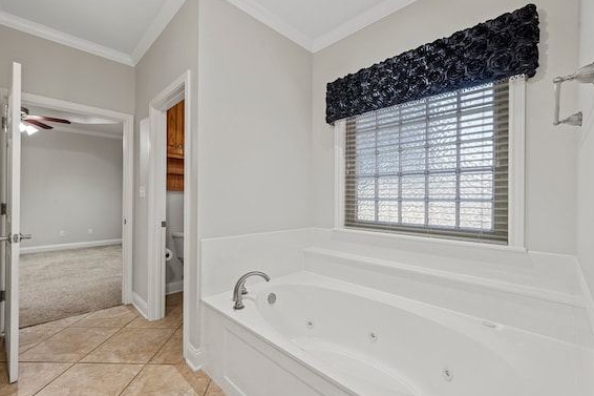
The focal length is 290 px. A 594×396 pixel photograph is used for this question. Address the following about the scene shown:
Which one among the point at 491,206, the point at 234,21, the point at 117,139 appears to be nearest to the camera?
the point at 491,206

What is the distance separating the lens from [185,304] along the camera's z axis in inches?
77.8

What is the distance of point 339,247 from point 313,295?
0.46 metres

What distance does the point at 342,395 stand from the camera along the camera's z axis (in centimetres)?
107

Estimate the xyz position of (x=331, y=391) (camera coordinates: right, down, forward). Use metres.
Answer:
(0.13, 0.74, 1.11)

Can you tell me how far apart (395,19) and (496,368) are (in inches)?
86.4

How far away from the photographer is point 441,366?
5.06 feet

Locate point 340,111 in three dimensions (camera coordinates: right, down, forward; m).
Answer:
(0.35, -0.70, 2.35)

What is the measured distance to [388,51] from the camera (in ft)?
6.91

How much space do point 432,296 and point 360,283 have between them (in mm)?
512

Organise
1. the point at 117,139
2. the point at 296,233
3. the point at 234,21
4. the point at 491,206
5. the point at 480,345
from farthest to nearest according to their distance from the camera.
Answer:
the point at 117,139 → the point at 296,233 → the point at 234,21 → the point at 491,206 → the point at 480,345

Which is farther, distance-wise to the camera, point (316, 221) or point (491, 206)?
point (316, 221)

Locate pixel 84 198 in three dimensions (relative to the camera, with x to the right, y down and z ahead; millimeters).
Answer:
(-4465, -1, 5877)

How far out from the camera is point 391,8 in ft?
6.79

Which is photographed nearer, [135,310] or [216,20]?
[216,20]

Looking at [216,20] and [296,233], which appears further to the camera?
[296,233]

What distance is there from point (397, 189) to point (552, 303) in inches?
40.8

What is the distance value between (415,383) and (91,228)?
6672 mm

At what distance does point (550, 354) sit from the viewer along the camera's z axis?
1.32 m

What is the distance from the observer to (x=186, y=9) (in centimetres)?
197

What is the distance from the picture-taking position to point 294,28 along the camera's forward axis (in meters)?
2.38

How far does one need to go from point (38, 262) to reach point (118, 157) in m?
2.61

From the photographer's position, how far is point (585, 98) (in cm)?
119
